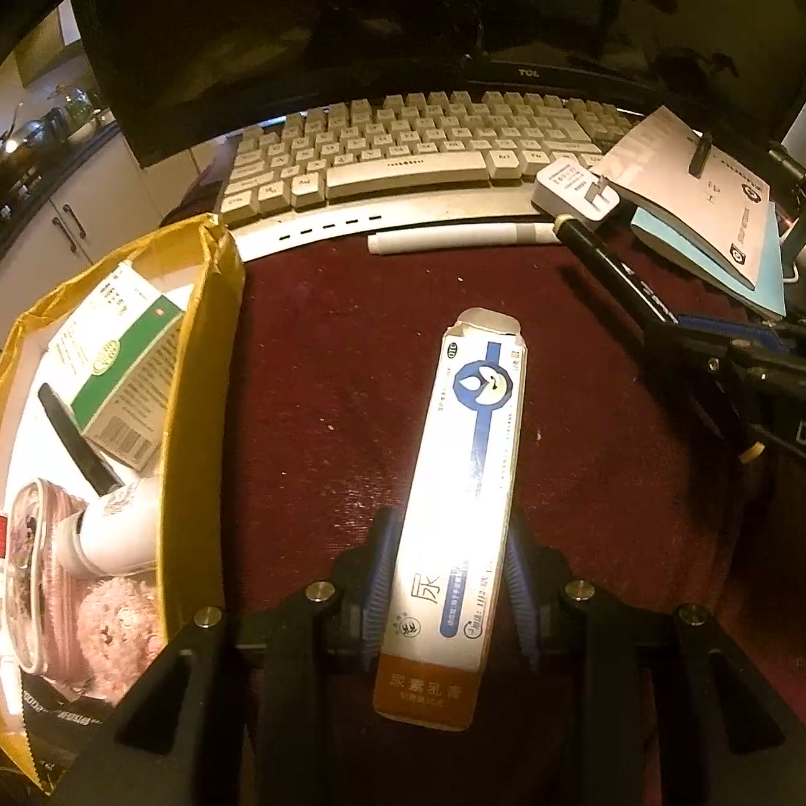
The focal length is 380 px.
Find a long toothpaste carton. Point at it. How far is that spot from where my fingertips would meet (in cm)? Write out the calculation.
Where the fingertips would meet: pixel (449, 518), depth ≈ 13.1 cm
Long toothpaste carton: pixel (449, 561), depth ≈ 10.4 cm
Forward = object depth - fingertip depth = 10.4 - 13.1 = -2.7 cm
Right of the fingertips ≈ 0.0 cm
Down from the fingertips ≈ 0.6 cm
Straight-line distance = sqrt(forward^2 + right^2 + down^2) = sqrt((-2.7)^2 + 0.0^2 + 0.6^2) = 2.8 cm
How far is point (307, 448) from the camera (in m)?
0.149
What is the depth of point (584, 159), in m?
0.219
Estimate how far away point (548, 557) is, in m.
0.092
